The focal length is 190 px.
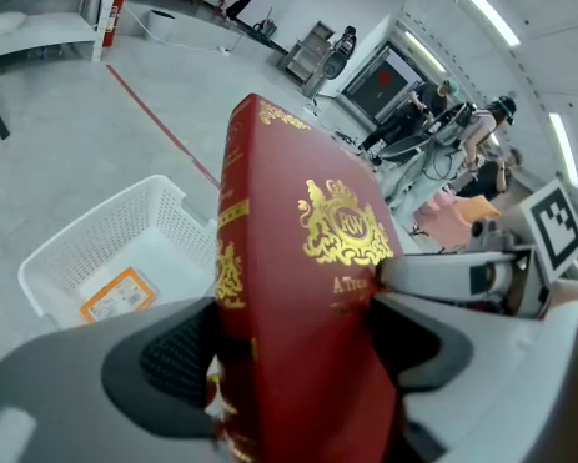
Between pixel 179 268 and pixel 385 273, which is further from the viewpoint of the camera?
pixel 179 268

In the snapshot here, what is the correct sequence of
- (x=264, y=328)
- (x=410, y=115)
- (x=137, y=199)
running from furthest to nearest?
(x=410, y=115), (x=137, y=199), (x=264, y=328)

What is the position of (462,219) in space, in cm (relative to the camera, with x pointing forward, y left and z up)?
(127.5, -149.1, 5.6)

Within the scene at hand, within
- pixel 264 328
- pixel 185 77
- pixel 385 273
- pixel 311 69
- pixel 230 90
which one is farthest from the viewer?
pixel 311 69

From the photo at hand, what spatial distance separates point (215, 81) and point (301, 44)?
2.741m

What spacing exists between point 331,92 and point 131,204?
5.266m

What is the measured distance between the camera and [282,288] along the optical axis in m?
0.090

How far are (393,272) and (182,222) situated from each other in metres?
0.453

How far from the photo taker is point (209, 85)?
1.068m

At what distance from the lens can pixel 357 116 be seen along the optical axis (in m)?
4.944

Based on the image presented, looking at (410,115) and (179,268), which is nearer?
(179,268)

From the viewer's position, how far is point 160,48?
3.069ft

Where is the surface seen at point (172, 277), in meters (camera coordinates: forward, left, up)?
(0.469, 0.313, -0.133)

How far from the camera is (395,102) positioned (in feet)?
16.643

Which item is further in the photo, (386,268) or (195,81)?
(195,81)

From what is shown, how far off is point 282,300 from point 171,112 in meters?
1.072

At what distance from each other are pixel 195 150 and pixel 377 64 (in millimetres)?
7032

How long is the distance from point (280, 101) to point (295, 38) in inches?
102.61

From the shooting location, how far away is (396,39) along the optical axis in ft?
9.786

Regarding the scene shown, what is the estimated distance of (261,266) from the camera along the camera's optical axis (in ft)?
0.285

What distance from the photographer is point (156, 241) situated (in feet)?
1.565

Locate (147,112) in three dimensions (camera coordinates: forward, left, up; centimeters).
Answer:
(64.8, 66.6, 52.6)

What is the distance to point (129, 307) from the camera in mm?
334
